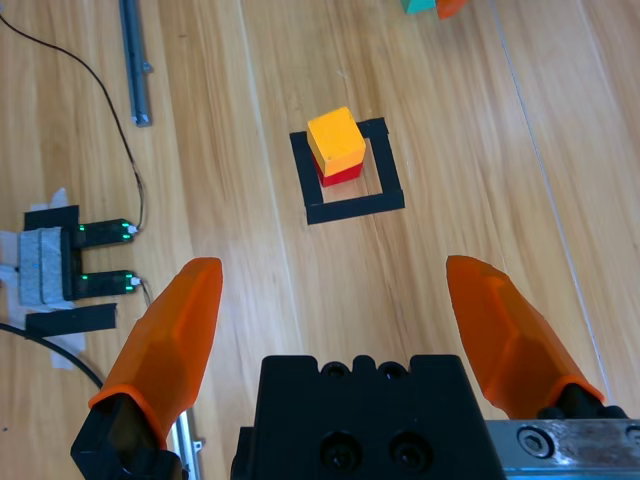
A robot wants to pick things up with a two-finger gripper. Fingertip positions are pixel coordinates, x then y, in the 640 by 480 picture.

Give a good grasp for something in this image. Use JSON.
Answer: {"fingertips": [[304, 161], [364, 136]]}

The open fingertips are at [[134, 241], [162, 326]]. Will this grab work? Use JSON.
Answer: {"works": false, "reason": "finger_hits_object"}

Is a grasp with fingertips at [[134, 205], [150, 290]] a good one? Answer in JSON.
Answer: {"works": false, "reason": "slips"}

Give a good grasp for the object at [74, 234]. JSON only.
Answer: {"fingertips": [[63, 223], [82, 309]]}

